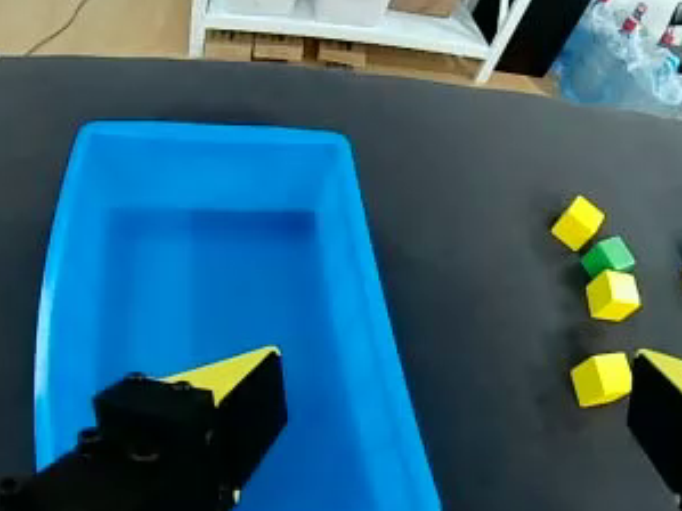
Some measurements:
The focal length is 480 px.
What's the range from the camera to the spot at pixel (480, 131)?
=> Around 43.9 centimetres.
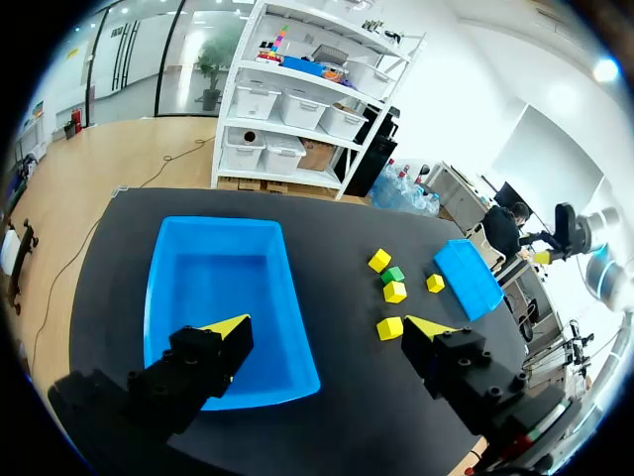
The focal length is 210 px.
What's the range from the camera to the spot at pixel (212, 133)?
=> Around 193.7 centimetres.
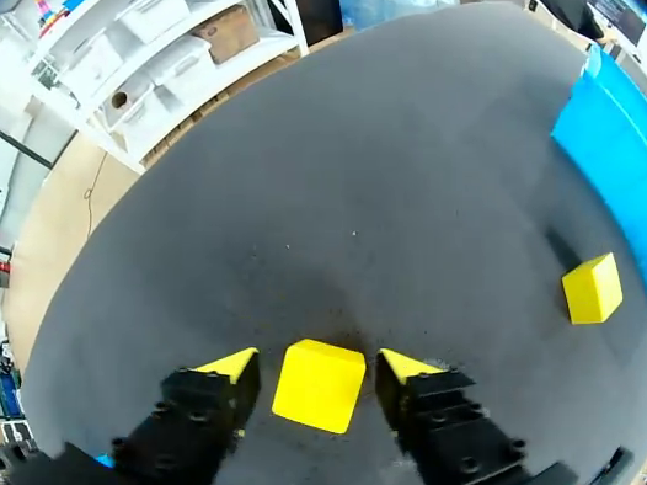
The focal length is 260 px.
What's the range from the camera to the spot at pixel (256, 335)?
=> Around 12.2 centimetres.
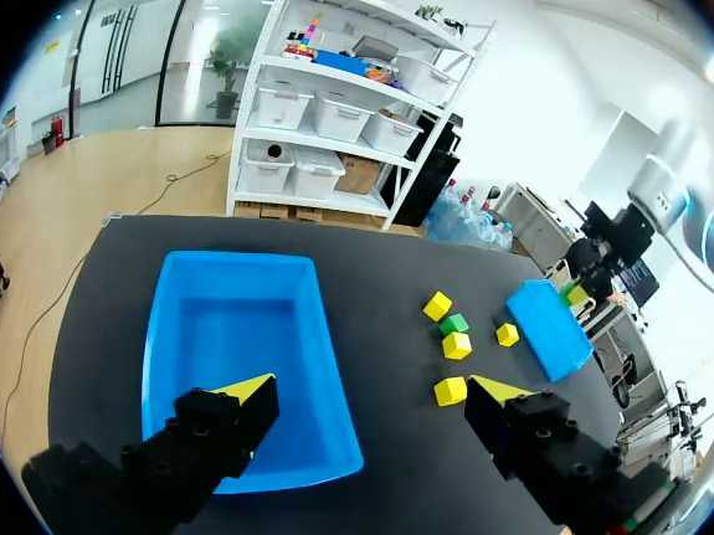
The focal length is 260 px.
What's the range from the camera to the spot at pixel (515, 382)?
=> Around 36.5 centimetres.
